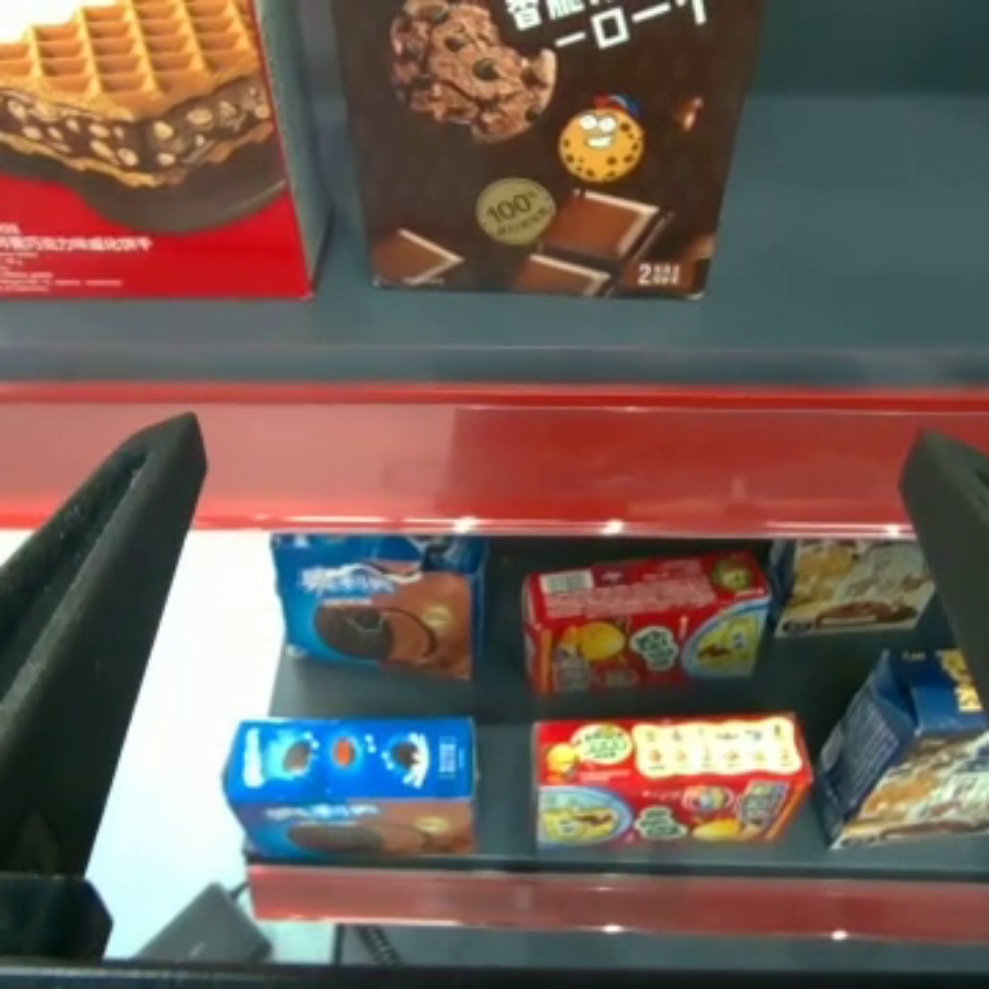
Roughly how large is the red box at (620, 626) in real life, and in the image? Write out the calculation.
Physical span: about 14.5 cm
Opposite edges: (524, 638), (766, 609)
Span in the image = sqrt((766 - 524)^2 + (638 - 609)^2) = 244 px
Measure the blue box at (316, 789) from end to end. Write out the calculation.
Physical span: about 13.1 cm
Opposite edges: (226, 789), (473, 789)
Span in the image = 473 - 226 = 247 px
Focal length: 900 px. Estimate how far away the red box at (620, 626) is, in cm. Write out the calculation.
Distance from the camera = focal length * physical span / span in the image = 900 * 14.5 / 244 = 53.5 cm
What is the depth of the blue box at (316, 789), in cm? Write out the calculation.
Distance from the camera = focal length * physical span / span in the image = 900 * 13.1 / 247 = 47.7 cm
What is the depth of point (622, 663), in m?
0.56
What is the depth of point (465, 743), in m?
0.48
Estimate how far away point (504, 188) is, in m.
0.21
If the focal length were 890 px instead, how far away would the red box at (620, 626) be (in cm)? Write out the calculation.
Distance from the camera = focal length * physical span / span in the image = 890 * 14.5 / 244 = 52.9 cm
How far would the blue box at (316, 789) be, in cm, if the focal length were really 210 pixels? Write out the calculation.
Distance from the camera = focal length * physical span / span in the image = 210 * 13.1 / 247 = 11.1 cm
